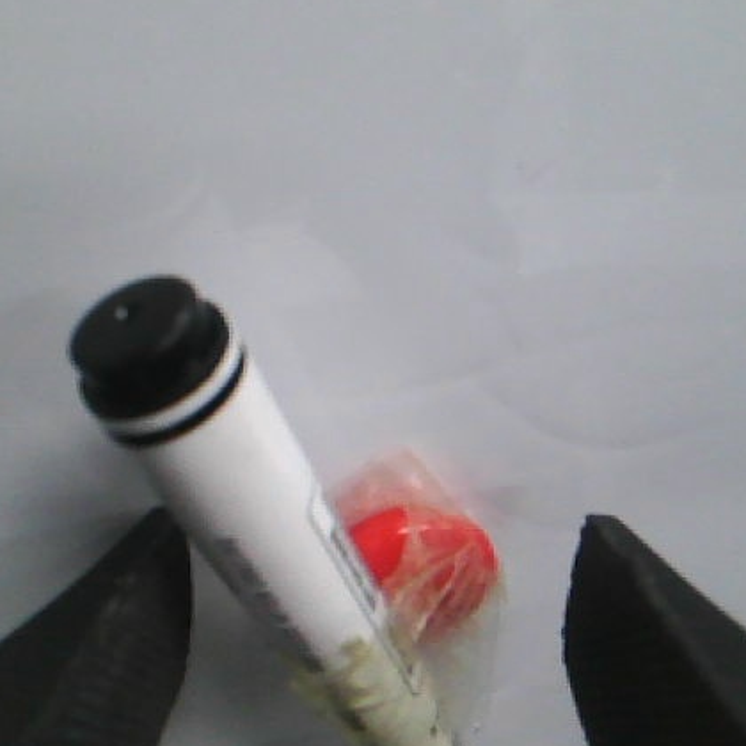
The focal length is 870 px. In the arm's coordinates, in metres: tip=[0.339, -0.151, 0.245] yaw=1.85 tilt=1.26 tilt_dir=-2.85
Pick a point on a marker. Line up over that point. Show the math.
Marker: pixel (249, 485)
Spot straight below the gripper: (381, 579)
Offset right in the image ≈ -0.013 m
Offset up in the image ≈ -0.010 m, ignoring height (the point only appears above the landing spot because of the viewpoint)
Image right, in the arm's axes = (cos(yaw), sin(yaw)) = (cos(1.85), sin(1.85)) = (-0.276, 0.961)
Image up, in the arm's axes = (-sin(yaw), cos(yaw)) = (-0.961, -0.276)
Move = offset right · image right + offset up · image up = -0.013 · (-0.276, 0.961) + (-0.010) · (-0.961, -0.276) = (0.013, -0.010) m
Target = tip + move = (0.339, -0.151) + (0.013, -0.010) = (0.352, -0.161) m
Length of the move = √(0.013² + (-0.010)²) = 0.016 m
Lined up before moving (within 0.02 m)? 0.016 < 0.02, so yes
